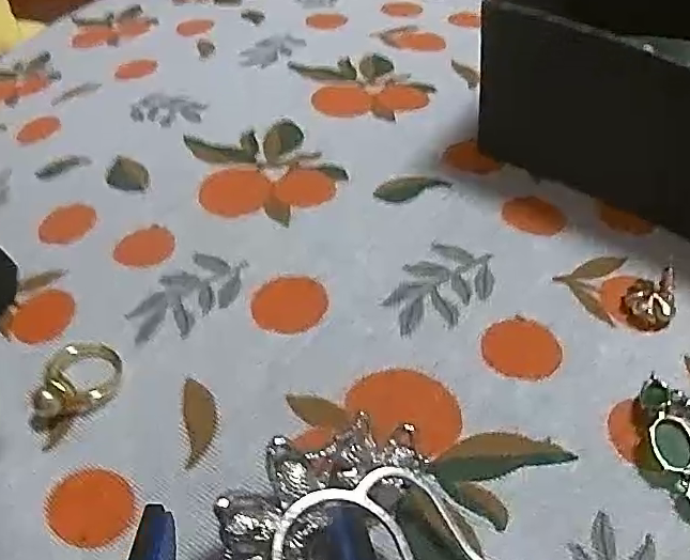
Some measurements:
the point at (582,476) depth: 13.7 cm
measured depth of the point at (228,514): 12.8 cm
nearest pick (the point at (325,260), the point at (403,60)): the point at (325,260)
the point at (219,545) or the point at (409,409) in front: the point at (219,545)
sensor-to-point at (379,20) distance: 31.1 cm
